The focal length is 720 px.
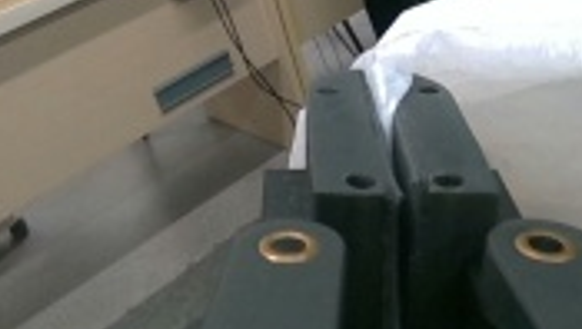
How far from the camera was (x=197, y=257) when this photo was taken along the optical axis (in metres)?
1.735

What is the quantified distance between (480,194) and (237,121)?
215.0cm

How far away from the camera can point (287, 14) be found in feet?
5.823

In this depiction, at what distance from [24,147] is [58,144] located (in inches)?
2.70

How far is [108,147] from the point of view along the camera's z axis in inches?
62.87

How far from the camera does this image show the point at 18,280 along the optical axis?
6.118ft

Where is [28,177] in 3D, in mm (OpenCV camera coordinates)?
(-543, 25, 1508)

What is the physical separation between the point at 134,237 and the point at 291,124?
19.77 inches

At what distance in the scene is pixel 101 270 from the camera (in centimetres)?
180.0

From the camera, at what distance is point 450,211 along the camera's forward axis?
0.081m

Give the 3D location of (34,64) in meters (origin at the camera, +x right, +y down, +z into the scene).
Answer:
(-0.513, -0.201, 1.440)

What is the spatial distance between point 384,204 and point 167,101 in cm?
160.6

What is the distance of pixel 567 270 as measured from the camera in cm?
6.8

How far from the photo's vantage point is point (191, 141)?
2251 millimetres

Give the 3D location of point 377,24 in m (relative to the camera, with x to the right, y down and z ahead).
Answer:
(0.200, -0.323, 1.642)

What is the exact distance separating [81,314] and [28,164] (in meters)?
0.389

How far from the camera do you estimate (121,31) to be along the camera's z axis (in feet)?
5.029
